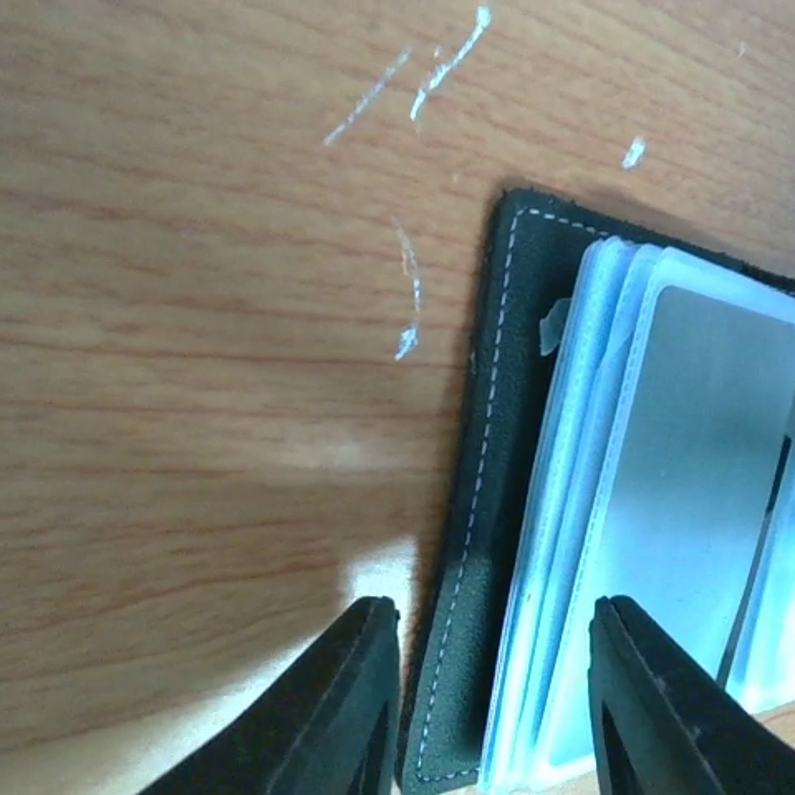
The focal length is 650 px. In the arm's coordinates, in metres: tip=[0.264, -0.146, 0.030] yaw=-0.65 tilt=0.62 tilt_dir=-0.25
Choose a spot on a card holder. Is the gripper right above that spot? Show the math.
Card holder: pixel (542, 232)
Going straight down, the gripper lands at: (447, 598)
Gap right in the picture ≈ 0.018 m
Gap up in the picture ≈ 0.059 m
Picture right, in the arm's axes = (cos(yaw), sin(yaw)) = (cos(-0.65), sin(-0.65)) = (0.796, -0.605)
Picture up, in the arm's axes = (-sin(yaw), cos(yaw)) = (0.605, 0.796)
Move = gap right × picture right + gap up × picture up = 0.018 × (0.796, -0.605) + 0.059 × (0.605, 0.796) = (0.050, 0.036) m
New position = tip + move = (0.264, -0.146) + (0.050, 0.036) = (0.314, -0.110) m
Length of the move = √(0.050² + 0.036²) = 0.062 m
Lined up (within 0.02 m)? 0.062 ≥ 0.02, so no
